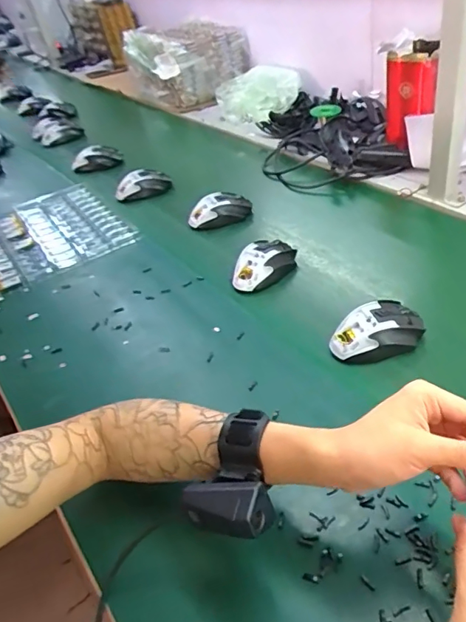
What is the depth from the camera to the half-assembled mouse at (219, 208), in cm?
86.4
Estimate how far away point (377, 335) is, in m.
0.560
